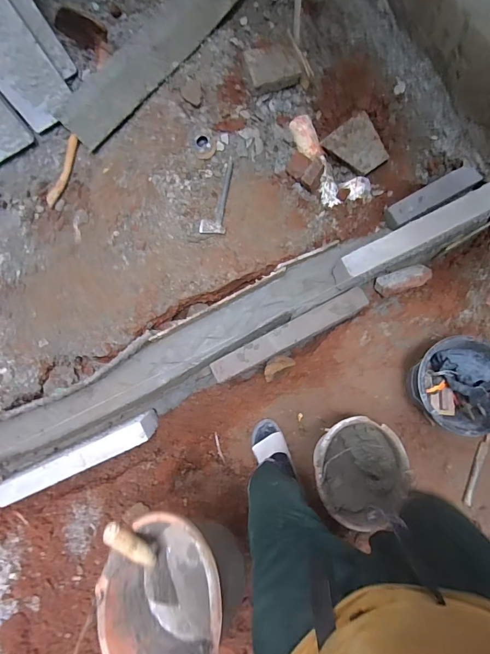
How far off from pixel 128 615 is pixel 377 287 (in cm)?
113.7

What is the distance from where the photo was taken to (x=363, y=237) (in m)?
1.320

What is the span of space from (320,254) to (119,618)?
1155 mm

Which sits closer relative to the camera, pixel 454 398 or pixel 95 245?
pixel 454 398

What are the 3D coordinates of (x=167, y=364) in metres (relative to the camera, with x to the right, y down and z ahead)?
(-0.281, 0.136, 1.291)

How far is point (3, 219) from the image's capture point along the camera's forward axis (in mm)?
1374

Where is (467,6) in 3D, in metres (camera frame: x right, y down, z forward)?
(0.642, -0.923, 1.027)

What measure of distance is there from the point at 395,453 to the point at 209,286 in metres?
0.801

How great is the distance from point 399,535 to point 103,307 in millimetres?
1177

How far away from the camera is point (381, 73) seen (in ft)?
4.281

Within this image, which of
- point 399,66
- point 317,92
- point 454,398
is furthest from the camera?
point 317,92

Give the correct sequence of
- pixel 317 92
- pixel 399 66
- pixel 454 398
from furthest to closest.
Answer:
pixel 317 92 → pixel 399 66 → pixel 454 398

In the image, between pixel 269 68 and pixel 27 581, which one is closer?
pixel 27 581

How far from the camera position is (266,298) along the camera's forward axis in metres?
1.312

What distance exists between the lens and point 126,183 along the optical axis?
1.335m

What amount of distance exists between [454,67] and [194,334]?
1.229m

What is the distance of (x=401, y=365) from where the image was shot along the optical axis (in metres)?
1.224

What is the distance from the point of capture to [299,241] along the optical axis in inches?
51.13

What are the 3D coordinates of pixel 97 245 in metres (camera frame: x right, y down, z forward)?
(-0.553, -0.305, 1.338)

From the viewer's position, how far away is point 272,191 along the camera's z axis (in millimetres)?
1332

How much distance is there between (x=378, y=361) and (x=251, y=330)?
458 millimetres

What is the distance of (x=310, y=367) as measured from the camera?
4.059 ft
